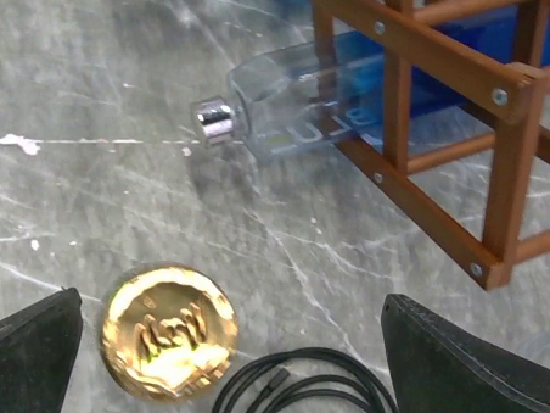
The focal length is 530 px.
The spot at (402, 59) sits 33.0 cm from the camera.
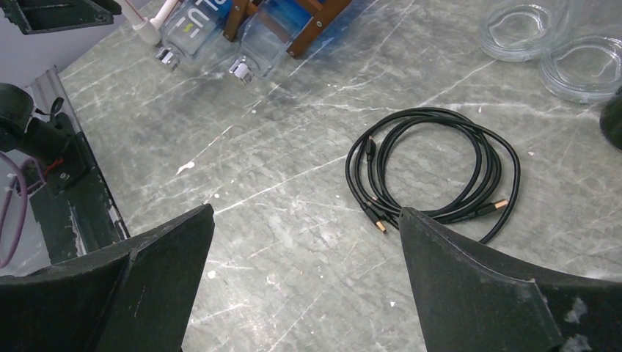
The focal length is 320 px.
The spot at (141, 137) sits 54.4 cm from the camera.
